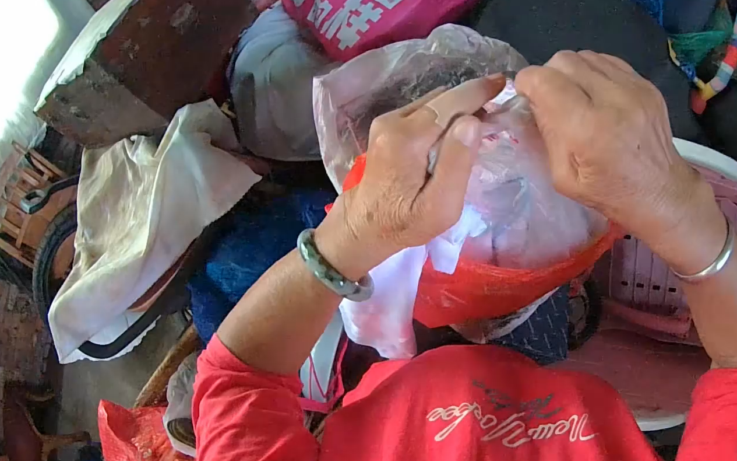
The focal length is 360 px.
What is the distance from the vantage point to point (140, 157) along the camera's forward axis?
0.729 m

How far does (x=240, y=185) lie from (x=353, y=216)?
47.6 cm

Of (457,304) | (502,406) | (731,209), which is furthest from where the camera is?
(731,209)

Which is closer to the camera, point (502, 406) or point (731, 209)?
point (502, 406)

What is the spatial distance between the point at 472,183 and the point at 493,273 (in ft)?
0.291

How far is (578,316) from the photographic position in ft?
2.613

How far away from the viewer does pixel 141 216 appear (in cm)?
76.0

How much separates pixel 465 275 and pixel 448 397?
4.51 inches

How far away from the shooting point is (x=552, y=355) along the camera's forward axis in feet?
1.639

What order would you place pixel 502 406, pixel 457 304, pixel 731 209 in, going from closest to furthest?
pixel 502 406, pixel 457 304, pixel 731 209

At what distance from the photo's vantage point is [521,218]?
327 millimetres

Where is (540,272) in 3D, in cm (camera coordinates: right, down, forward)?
(16.5, 3.9, 31.9)

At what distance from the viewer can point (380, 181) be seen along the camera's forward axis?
0.215m

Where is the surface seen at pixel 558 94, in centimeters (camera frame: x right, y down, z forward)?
(8.7, -7.0, 14.9)

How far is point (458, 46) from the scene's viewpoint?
1.641 ft

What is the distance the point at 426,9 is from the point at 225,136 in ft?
1.937

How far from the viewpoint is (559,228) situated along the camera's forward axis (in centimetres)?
27.7

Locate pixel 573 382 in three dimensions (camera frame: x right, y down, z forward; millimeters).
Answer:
(189, 142, 276)

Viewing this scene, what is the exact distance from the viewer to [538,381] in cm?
29.1

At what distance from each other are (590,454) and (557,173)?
0.678 feet

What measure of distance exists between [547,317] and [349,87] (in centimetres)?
47.9

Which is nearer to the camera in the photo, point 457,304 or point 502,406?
point 502,406

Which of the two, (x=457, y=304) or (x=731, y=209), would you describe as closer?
(x=457, y=304)
